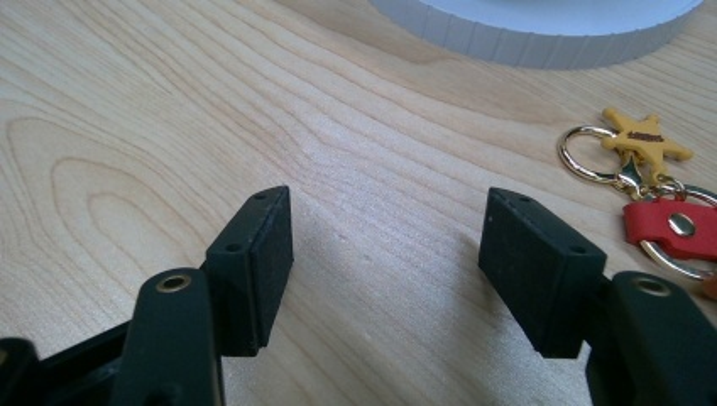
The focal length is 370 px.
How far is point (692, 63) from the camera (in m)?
0.148
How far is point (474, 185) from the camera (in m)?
0.120
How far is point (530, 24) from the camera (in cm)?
13.7
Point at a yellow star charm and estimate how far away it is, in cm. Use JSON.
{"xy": [638, 139], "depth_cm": 12.2}
